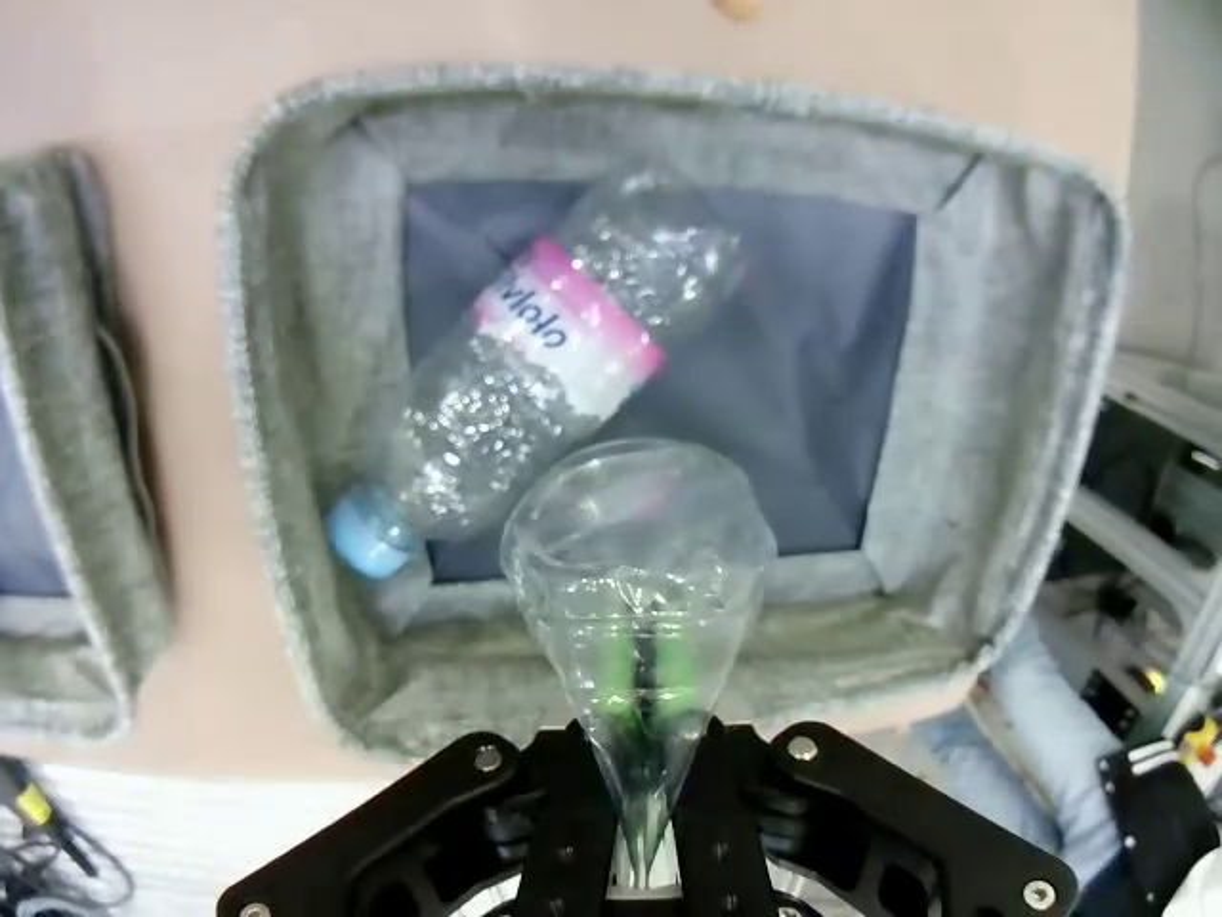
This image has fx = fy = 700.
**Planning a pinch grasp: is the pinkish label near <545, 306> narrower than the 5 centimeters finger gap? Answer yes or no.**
yes

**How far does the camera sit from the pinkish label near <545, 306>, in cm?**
about 20.0 centimeters

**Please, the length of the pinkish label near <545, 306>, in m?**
about 0.054 meters

